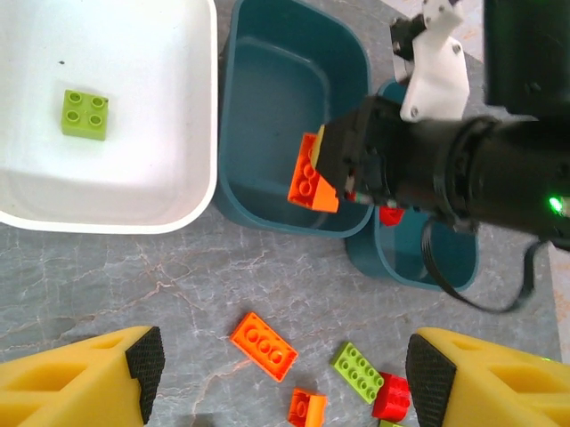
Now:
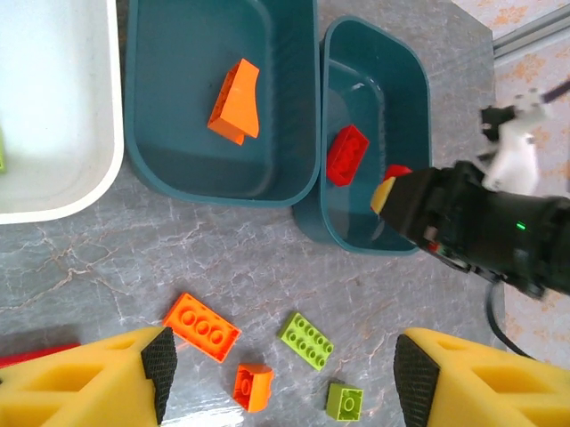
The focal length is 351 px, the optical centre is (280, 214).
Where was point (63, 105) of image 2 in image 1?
[164, 147]
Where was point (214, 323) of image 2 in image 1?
[274, 343]
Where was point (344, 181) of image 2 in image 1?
[393, 220]
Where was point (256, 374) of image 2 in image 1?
[312, 396]
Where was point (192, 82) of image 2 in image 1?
[263, 131]
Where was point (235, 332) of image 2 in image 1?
[293, 354]
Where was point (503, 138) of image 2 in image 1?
moved
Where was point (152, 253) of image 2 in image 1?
[224, 274]
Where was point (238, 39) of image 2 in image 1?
[301, 97]
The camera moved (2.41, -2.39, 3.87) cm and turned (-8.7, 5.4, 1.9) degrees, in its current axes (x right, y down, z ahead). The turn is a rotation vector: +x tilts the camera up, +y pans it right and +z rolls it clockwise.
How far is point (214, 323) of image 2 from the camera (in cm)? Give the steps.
Match in image 1: (274, 343)
Lens distortion: small
Corrected for the turn = (274, 343) rotated by (8.7, -5.4, -1.9) degrees = (245, 286)
Shift in y = 286 - 323 = -37 px
Pixels from centre = 286 - 214 = 72 px
Depth = (focal length * move down - pixels from centre * move ahead) / shift = (351 * (-2.39) - 72 * 3.87) / (-37) = (-838.89 - 278.64) / (-37) = -1117.53 / (-37) = 30.2 cm
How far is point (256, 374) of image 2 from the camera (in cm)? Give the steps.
Match in image 1: (312, 396)
Lens distortion: small
Corrected for the turn = (312, 396) rotated by (8.7, -5.4, -1.9) degrees = (283, 332)
Shift in y = 332 - 374 = -42 px
Pixels from centre = 332 - 214 = 118 px
Depth = (focal length * move down - pixels from centre * move ahead) / shift = (351 * (-2.39) - 118 * 3.87) / (-42) = (-838.89 - 456.66) / (-42) = -1295.55 / (-42) = 30.8 cm
